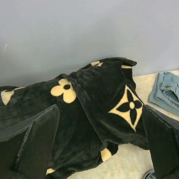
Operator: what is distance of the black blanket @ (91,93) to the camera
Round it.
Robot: about 45 cm
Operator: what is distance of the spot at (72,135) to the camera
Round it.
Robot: about 41 cm
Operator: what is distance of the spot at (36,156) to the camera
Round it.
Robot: about 10 cm
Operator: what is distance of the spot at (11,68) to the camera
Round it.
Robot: about 58 cm
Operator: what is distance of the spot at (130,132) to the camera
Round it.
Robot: about 44 cm
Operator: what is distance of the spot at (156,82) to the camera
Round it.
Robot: about 76 cm
